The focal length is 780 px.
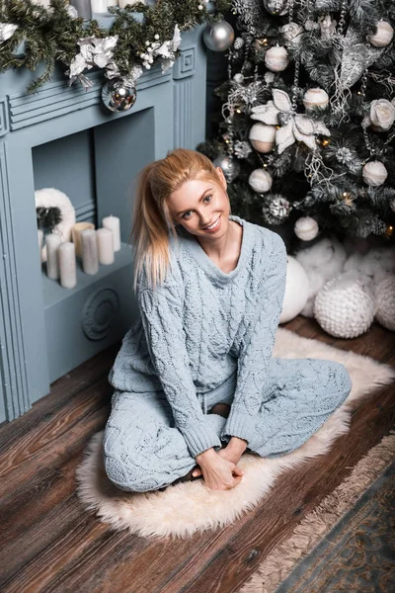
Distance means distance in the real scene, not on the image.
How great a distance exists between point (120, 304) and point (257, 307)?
0.72 metres

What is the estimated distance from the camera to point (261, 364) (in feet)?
6.64

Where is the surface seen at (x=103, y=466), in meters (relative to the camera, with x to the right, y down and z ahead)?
(-0.25, 0.45, 2.07)

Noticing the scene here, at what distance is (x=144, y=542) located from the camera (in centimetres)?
183

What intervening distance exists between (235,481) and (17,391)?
71 centimetres

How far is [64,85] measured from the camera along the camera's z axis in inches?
80.8

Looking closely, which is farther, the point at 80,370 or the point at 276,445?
the point at 80,370

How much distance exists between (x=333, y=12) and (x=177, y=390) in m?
1.24

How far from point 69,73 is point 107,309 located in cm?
83

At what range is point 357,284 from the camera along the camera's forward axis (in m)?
2.70

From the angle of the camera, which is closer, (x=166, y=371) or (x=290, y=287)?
(x=166, y=371)

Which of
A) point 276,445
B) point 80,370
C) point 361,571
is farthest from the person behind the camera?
point 80,370

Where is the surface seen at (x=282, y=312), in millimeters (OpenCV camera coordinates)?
(296, 56, 2697)

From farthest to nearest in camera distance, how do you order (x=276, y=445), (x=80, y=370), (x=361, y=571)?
(x=80, y=370), (x=276, y=445), (x=361, y=571)

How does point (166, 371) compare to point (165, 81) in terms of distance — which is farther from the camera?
point (165, 81)

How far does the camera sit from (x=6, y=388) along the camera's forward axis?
2215mm

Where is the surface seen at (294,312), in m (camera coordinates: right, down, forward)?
(0.34, 0.06, 2.75)

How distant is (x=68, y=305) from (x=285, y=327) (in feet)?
2.62

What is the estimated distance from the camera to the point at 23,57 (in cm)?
187

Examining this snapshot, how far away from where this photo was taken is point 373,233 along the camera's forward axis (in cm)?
273

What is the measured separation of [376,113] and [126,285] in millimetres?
971

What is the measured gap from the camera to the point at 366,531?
185 cm

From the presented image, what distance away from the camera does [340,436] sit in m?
2.20
